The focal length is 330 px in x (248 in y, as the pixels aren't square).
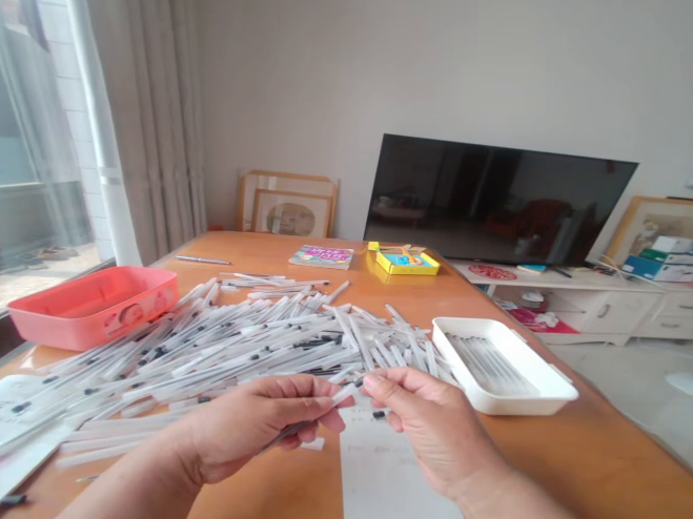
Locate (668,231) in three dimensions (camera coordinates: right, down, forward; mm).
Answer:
(2248, -259, 2352)

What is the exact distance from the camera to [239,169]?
1.75 metres

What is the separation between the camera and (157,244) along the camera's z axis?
120.7 centimetres

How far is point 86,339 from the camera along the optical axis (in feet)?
1.48

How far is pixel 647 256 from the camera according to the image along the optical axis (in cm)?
214.9

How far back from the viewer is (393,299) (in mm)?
746

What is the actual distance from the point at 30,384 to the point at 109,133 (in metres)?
0.93

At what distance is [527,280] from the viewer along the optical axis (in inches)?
73.02

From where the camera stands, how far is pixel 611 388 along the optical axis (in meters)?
1.74

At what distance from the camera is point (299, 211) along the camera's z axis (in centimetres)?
182.3

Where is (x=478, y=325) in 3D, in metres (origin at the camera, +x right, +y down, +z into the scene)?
(0.224, 0.149, 0.568)

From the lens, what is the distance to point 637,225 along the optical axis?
2248 millimetres

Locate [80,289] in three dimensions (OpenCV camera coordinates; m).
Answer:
(-0.451, 0.067, 0.568)

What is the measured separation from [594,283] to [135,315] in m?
2.25
